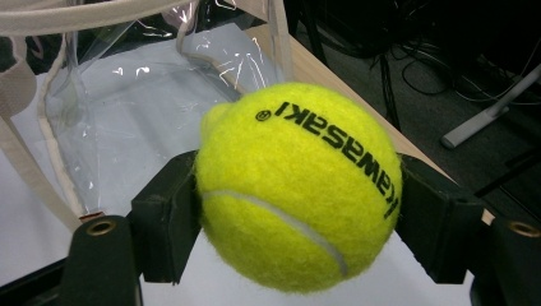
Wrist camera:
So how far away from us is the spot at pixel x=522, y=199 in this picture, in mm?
1122 millimeters

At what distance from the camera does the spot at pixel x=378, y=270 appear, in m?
0.283 meters

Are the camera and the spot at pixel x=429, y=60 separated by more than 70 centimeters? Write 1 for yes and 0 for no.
1

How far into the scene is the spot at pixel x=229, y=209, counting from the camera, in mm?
74 millimeters

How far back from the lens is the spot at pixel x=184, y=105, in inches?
15.2 inches

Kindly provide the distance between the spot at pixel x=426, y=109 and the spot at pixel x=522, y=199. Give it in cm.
55.1 centimeters

